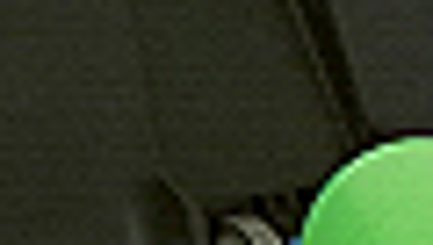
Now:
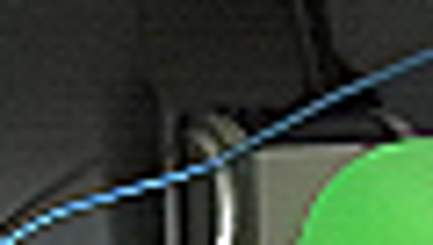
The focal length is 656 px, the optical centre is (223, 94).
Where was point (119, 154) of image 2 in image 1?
out of view
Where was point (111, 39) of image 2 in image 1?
[130, 153]
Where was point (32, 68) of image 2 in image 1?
[53, 198]
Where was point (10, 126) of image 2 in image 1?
out of view
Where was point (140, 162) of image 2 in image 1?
out of view
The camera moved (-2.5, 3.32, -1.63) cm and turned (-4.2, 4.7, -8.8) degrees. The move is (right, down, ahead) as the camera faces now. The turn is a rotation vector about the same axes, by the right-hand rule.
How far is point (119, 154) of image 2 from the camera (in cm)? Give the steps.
In image 1: out of view, so can't triangulate
Depth by eye ~ 44.2 cm
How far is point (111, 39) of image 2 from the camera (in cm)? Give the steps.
In image 1: (130, 153)
Lens distortion: small
Without the rotation = (130, 153) rotated by (4.2, -4.7, 8.8) degrees = (71, 86)
Shift in y = 86 - 39 = 47 px
Pixels from centre = 86 - 94 = -8 px
Depth = (focal length * move down - pixels from centre * move ahead) / shift = (656 * 3.32 - (-8) * (-1.63)) / 47 = (2177.92 - 13.04) / 47 = 2164.88 / 47 = 46.1 cm
